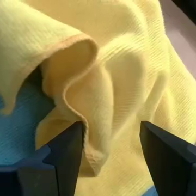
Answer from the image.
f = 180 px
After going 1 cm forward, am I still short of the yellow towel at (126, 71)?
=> yep
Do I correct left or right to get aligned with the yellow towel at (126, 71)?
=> right
